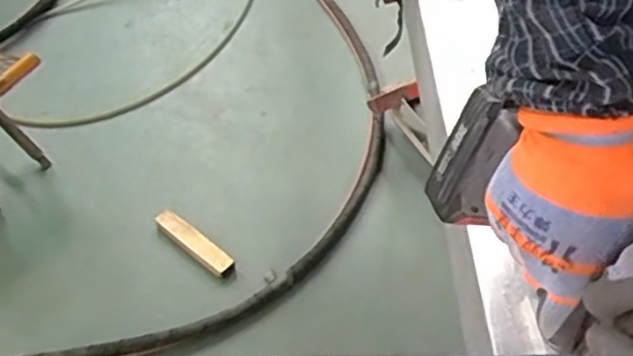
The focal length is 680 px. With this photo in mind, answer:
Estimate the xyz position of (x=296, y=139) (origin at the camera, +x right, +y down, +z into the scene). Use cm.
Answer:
(-4.3, -8.5, 145.5)

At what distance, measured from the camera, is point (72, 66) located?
154.1 cm

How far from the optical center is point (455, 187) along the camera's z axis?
1.639 ft

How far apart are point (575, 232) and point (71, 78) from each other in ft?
4.443

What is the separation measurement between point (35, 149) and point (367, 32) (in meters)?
0.806

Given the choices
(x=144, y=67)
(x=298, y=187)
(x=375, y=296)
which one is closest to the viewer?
(x=375, y=296)

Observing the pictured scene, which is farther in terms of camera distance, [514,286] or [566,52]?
[514,286]

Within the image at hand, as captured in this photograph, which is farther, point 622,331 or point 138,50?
point 138,50

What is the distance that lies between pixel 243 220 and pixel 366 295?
27.6 cm

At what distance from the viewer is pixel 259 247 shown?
1.253 m

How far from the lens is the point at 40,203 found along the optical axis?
1.336 m

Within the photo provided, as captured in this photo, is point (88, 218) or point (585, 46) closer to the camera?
point (585, 46)

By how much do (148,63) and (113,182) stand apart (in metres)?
0.348

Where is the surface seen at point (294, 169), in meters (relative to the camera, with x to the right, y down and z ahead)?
(-0.046, -0.020, 1.396)

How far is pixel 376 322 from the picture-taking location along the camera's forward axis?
3.914 ft

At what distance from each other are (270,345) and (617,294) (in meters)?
0.864

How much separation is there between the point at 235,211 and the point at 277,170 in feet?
0.440

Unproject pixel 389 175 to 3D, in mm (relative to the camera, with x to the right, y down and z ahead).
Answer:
(148, -7, 1372)

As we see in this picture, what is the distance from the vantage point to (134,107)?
148.5cm

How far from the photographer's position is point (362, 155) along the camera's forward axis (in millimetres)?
1375

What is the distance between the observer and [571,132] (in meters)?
0.377

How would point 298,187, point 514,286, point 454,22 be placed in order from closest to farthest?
point 514,286 → point 454,22 → point 298,187

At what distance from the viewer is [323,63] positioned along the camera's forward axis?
5.221 ft
